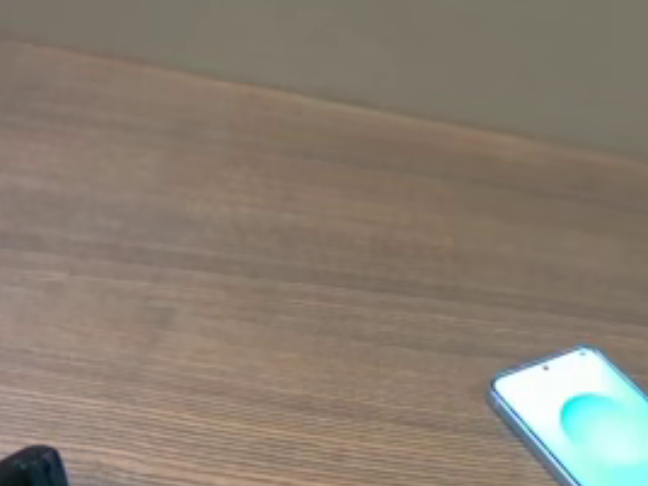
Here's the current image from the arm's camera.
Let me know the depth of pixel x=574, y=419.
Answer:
34.4 cm
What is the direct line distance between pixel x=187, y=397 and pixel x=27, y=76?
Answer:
33.1 cm
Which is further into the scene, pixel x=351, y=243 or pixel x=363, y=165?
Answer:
pixel x=363, y=165
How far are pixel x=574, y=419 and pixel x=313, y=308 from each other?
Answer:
13.8 cm
